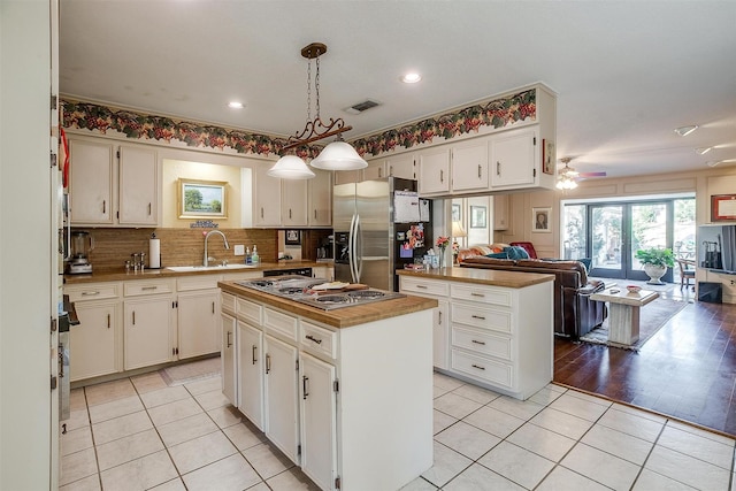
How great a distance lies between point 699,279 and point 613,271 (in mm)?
2473

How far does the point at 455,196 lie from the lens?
3922 mm

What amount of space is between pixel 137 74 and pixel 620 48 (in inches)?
140

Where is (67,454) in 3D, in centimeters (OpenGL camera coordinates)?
(-180, -125, -220)

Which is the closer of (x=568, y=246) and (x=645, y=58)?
(x=645, y=58)

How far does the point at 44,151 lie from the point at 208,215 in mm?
3239

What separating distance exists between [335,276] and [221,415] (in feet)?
6.98

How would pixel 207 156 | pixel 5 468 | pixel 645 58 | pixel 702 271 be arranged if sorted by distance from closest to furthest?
pixel 5 468
pixel 645 58
pixel 207 156
pixel 702 271

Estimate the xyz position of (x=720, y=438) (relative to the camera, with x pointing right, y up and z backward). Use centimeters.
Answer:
(223, -122, -233)

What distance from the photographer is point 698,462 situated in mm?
2088

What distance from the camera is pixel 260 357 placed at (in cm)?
227

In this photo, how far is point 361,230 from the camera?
13.5ft

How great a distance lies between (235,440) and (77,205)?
102 inches

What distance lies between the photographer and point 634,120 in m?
4.16

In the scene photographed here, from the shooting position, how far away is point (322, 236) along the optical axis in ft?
17.3

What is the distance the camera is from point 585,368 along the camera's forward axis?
3561mm

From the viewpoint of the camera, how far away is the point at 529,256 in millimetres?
8508

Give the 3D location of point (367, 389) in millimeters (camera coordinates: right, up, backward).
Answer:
(-3, -676, -1734)

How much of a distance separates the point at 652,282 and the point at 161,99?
1044 cm

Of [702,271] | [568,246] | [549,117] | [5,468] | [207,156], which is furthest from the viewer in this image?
[568,246]

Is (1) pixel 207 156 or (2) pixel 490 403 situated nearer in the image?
(2) pixel 490 403

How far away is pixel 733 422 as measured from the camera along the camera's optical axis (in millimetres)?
2520

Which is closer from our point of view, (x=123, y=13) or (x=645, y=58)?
(x=123, y=13)
